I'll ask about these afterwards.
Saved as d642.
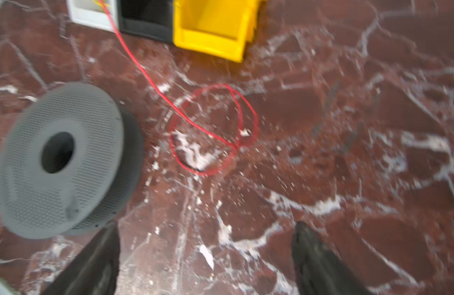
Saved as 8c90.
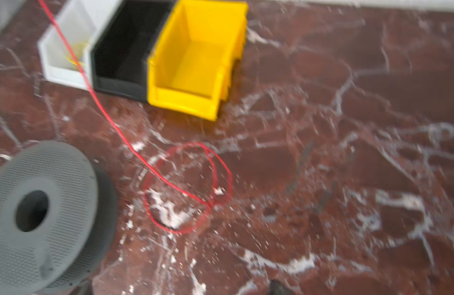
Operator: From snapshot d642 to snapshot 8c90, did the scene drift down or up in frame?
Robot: down
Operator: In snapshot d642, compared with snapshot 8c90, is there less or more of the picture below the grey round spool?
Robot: more
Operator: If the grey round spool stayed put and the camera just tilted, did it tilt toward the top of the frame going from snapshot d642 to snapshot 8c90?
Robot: yes
